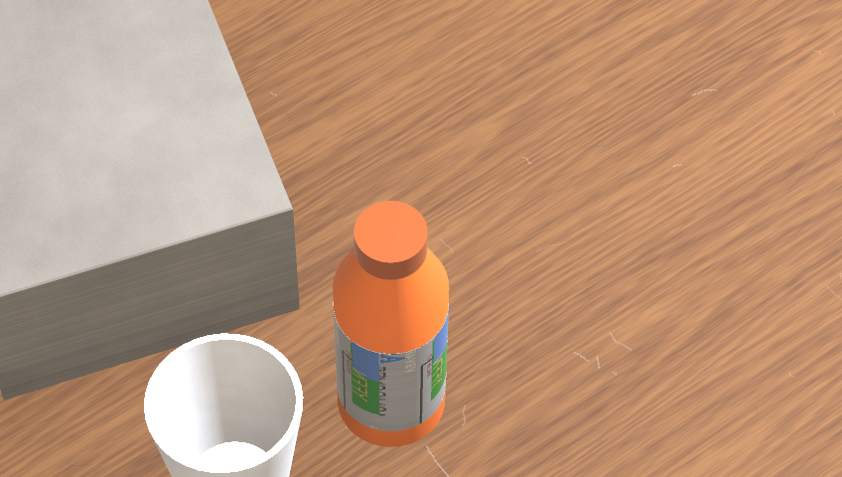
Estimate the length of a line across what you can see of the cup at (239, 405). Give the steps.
Actual span ≈ 6.6 cm
Opposite edges: (144, 405), (302, 405)
Apparent span = 302 − 144 = 158 px
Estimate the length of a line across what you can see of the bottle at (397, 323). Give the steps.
Actual span ≈ 4.7 cm
Opposite edges: (335, 323), (447, 323)
Apparent span = 447 − 335 = 112 px
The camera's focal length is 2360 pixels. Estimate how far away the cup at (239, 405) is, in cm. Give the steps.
Depth = focal length × actual span / apparent span = 2360 × 6.6 / 158 = 98.6 cm
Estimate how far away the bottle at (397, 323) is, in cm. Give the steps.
Depth = focal length × actual span / apparent span = 2360 × 4.7 / 112 = 99.0 cm
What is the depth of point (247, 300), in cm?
107.7
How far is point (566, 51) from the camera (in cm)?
118.4
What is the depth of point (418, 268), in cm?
96.3
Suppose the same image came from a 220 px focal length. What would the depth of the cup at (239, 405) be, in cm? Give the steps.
Depth = focal length × actual span / apparent span = 220 × 6.6 / 158 = 9.2 cm
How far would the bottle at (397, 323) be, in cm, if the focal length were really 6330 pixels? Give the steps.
Depth = focal length × actual span / apparent span = 6330 × 4.7 / 112 = 265.6 cm
